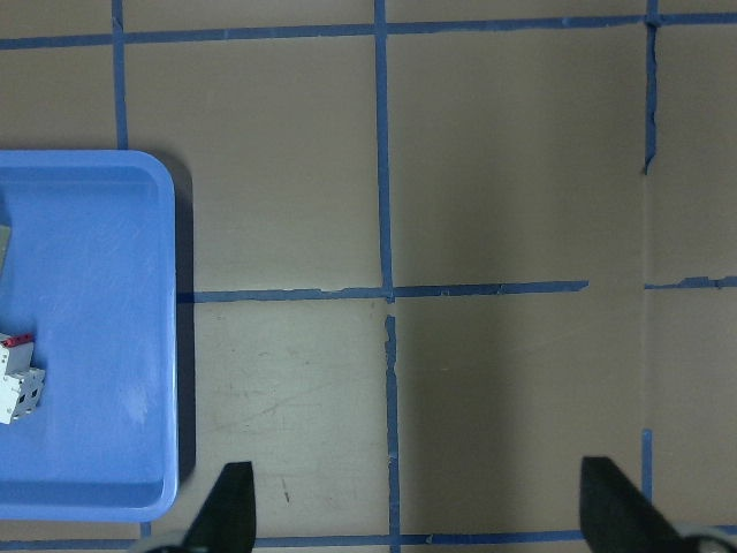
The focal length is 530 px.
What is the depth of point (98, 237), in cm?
49.3
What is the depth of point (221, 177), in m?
0.49
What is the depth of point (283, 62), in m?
0.48
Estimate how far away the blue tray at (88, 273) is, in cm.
48.0
